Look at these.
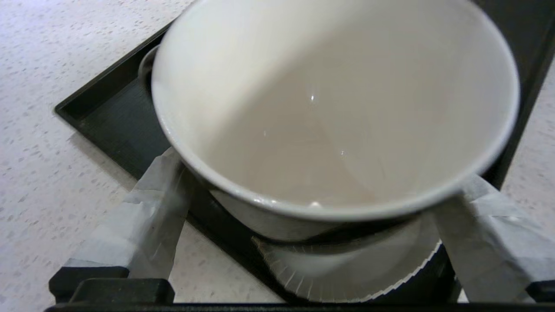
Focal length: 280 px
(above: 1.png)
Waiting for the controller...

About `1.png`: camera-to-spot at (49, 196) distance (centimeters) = 18
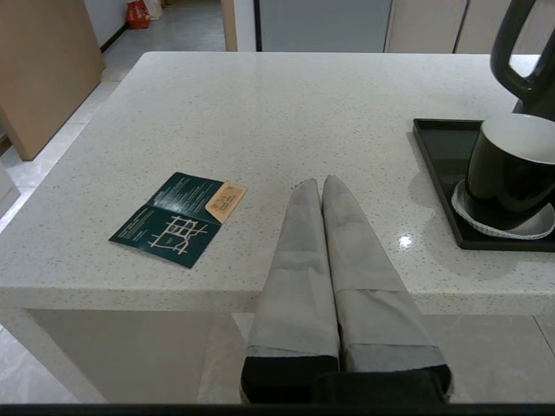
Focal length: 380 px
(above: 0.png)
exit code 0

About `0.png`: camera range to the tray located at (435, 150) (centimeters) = 51
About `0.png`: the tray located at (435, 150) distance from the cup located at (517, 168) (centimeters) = 18
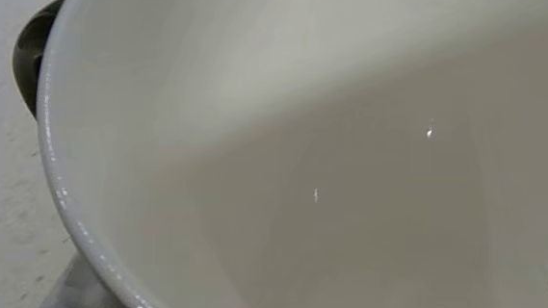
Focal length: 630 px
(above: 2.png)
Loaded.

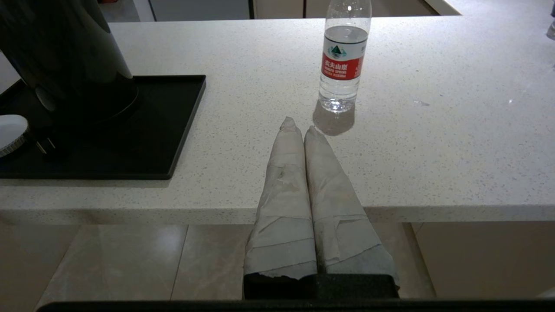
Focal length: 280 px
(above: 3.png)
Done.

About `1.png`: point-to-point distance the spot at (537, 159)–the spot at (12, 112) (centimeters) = 37
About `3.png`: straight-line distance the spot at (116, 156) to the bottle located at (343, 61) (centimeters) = 35
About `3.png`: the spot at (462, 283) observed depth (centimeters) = 86
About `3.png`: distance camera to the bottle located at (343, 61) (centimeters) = 39
